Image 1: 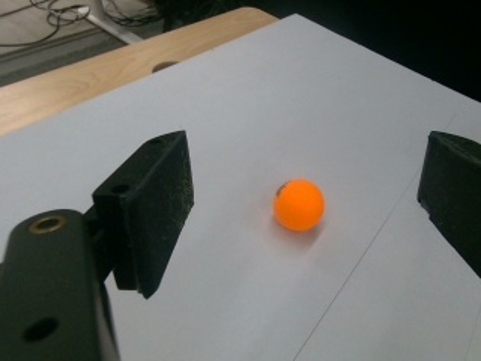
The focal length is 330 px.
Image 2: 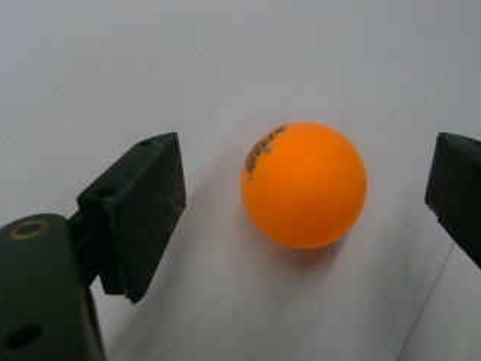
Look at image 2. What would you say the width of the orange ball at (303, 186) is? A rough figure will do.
about 4 centimetres
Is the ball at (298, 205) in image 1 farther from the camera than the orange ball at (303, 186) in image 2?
yep
